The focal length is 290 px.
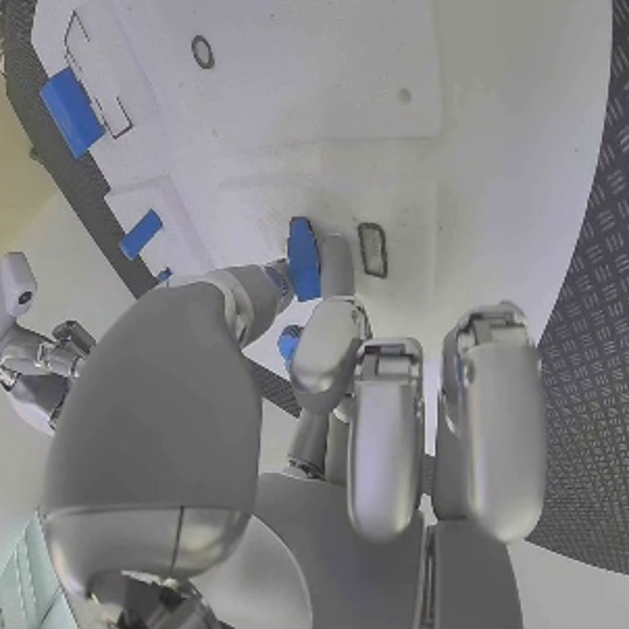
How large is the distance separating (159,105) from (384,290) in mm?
153

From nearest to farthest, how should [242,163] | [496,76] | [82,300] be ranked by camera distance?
[496,76]
[242,163]
[82,300]

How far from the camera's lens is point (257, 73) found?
0.301 feet

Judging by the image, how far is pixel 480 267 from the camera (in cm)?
10.4

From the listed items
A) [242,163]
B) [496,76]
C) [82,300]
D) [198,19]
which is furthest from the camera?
[82,300]

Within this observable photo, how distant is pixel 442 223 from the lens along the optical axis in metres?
0.10

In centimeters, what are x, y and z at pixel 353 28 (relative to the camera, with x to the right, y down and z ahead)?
(1.3, -6.7, 6.7)

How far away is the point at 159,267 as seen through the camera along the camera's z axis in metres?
0.27

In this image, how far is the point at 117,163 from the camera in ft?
0.68

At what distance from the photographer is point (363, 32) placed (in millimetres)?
67

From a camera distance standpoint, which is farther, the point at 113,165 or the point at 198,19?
the point at 113,165

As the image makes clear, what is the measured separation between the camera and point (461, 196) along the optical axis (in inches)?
3.56

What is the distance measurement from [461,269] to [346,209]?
5.2 cm

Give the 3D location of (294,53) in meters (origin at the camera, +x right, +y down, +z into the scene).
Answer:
(-0.005, -0.070, 0.080)

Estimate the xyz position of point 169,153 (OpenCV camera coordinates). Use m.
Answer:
(-0.093, -0.086, 0.160)

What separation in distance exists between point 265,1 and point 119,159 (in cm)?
20.7

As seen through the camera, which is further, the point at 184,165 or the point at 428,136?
the point at 184,165

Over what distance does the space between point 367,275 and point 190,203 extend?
0.443 feet

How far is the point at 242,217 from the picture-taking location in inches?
6.29

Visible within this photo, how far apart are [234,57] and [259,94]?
0.02 metres

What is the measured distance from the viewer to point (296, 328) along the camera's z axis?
0.708ft

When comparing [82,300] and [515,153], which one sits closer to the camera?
[515,153]

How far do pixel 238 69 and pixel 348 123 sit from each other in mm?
48
